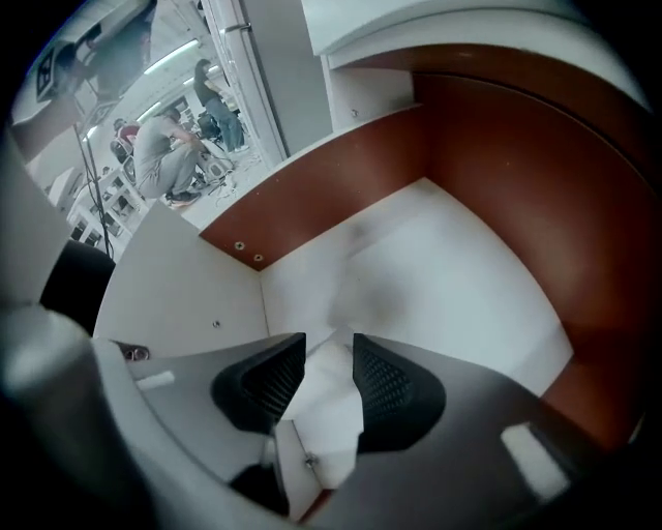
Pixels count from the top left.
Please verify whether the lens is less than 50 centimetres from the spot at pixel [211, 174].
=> No.
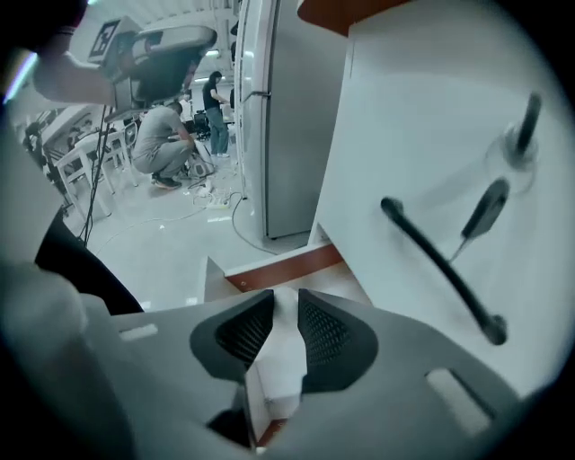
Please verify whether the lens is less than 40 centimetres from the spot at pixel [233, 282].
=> Yes.
